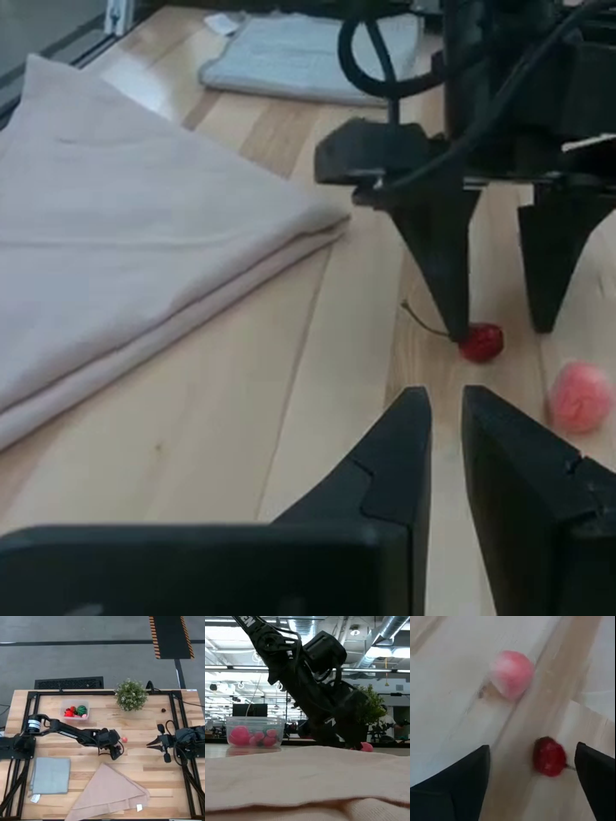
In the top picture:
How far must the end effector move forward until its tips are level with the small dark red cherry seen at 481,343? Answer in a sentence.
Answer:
Counting only the direction the gripper points, the small dark red cherry seen at 481,343 is ahead of the jaw tips by 15.6 cm.
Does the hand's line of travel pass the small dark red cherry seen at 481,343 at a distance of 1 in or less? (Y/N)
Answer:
N
